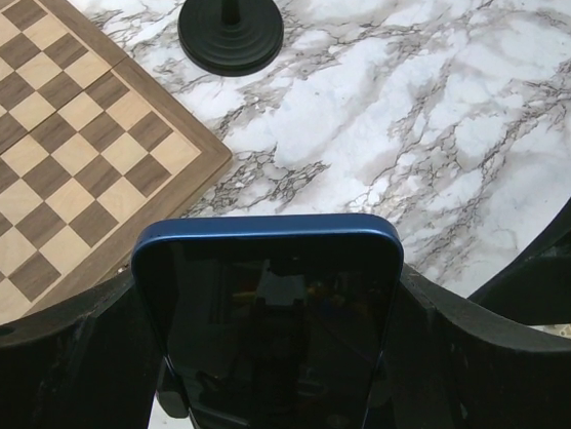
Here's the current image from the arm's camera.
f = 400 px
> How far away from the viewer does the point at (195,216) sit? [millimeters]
Depth: 379 millimeters.
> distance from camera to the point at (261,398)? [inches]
The camera is 6 inches from the point at (261,398).
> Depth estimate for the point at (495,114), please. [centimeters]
That's 44 centimeters.
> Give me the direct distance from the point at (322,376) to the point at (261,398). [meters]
About 0.03 meters.
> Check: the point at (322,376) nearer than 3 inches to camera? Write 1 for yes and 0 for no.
0
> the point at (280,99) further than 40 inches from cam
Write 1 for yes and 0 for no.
0
